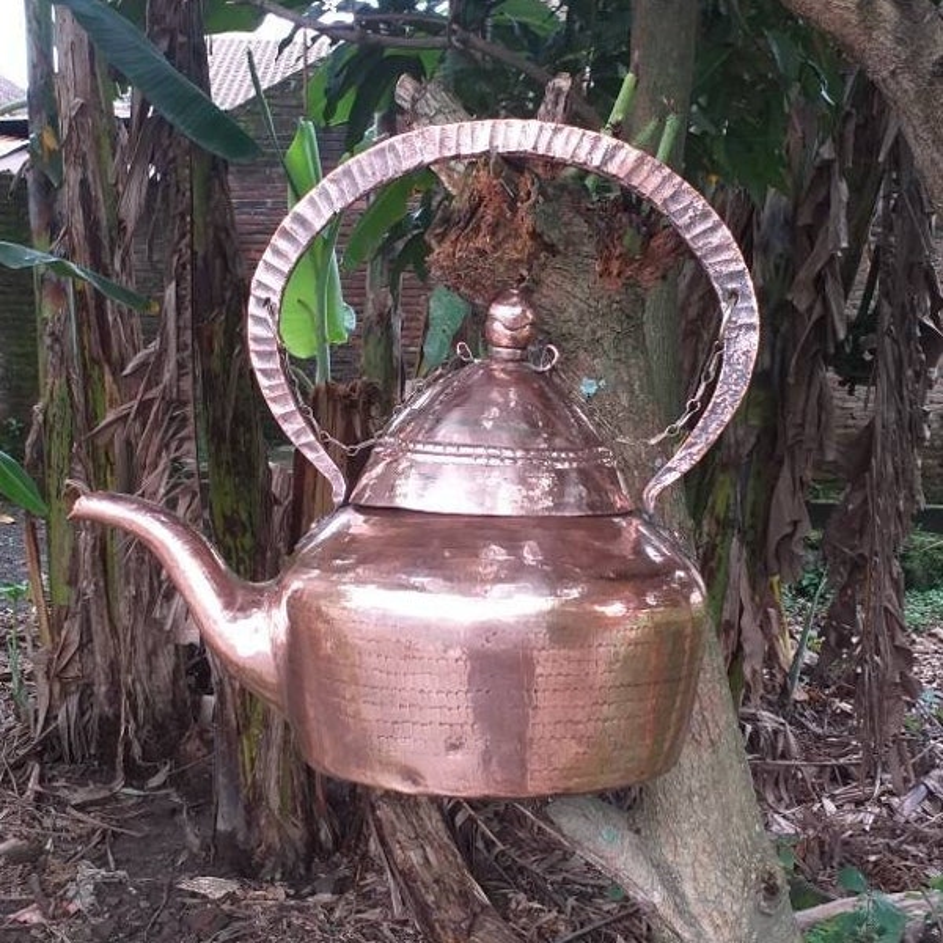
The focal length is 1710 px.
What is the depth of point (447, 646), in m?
1.050
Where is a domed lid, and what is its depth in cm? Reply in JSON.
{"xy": [495, 440], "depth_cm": 113.0}
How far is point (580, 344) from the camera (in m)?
1.426
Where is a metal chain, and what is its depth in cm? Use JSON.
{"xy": [703, 381], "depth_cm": 119.8}
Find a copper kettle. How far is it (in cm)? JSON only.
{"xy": [473, 539], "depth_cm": 108.2}
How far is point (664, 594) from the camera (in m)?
1.107
